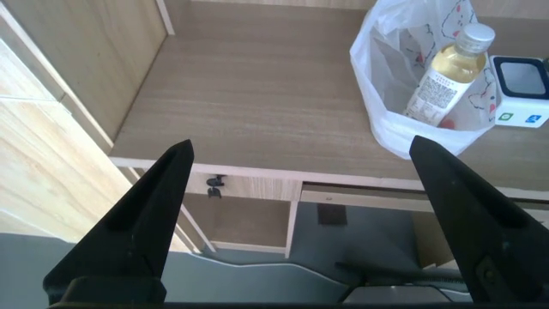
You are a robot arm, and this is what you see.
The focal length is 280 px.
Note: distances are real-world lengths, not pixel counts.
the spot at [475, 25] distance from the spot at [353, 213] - 34.2 in
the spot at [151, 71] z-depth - 21.7 in
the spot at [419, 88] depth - 16.6 in
